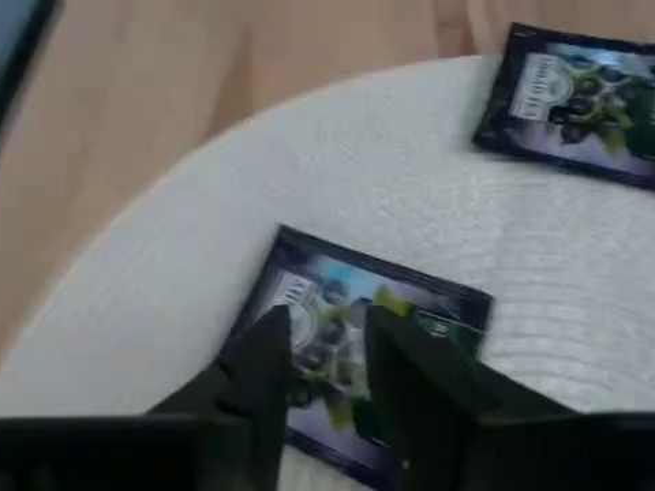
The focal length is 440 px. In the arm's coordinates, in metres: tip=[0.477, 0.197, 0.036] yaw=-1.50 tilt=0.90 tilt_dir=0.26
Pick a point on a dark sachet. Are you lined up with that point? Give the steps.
Dark sachet: at (602, 109)
Spot straight below the gripper: (349, 353)
Offset right in the image ≈ 0.096 m
Offset up in the image ≈ 0.084 m
Image right, in the arm's axes = (cos(yaw), sin(yaw)) = (cos(-1.50), sin(-1.50)) = (0.071, -0.997)
Image up, in the arm's axes = (-sin(yaw), cos(yaw)) = (0.997, 0.071)
Move = offset right × image right + offset up × image up = 0.096 × (0.071, -0.997) + 0.084 × (0.997, 0.071) = (0.091, -0.090) m
Target = tip + move = (0.477, 0.197) + (0.091, -0.090) = (0.568, 0.107) m
Length of the move = √(0.091² + (-0.090)²) = 0.128 m
Lined up (within 0.02 m)? 0.128 ≥ 0.02, so no
